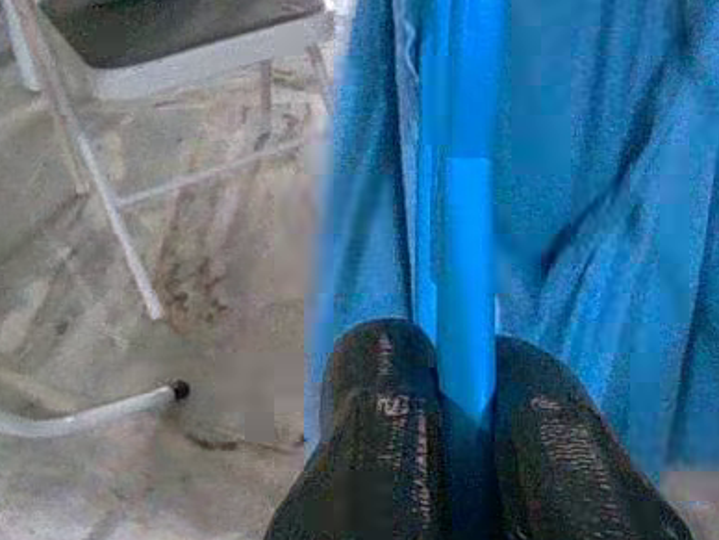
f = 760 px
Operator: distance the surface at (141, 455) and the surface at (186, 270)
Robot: 15.2 inches
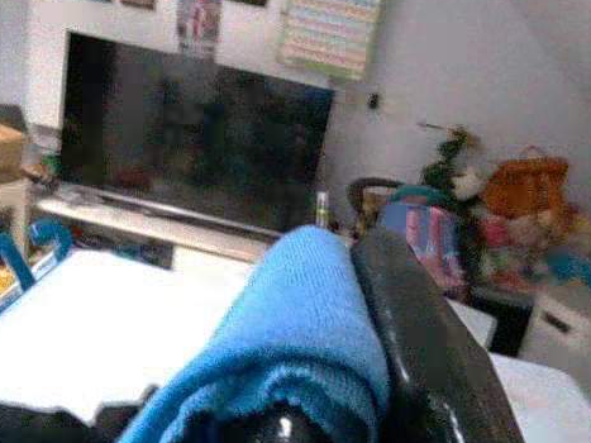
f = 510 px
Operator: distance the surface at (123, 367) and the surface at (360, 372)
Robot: 21.2 inches
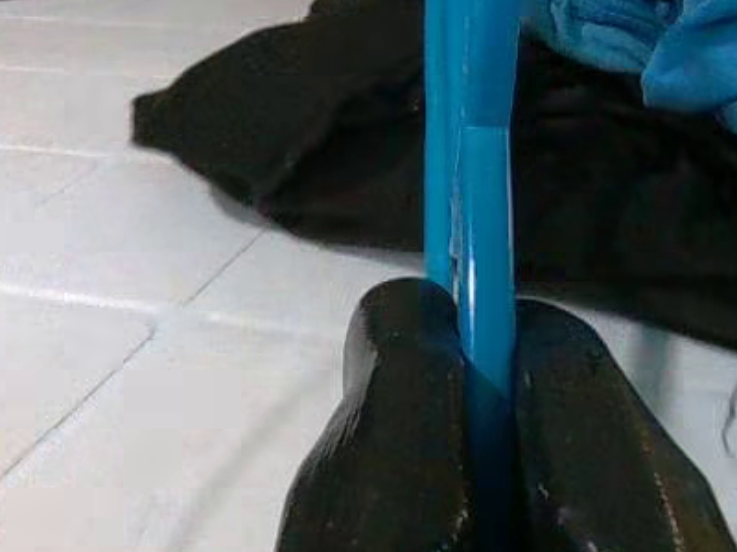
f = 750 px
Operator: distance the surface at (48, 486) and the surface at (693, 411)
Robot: 7.3 inches
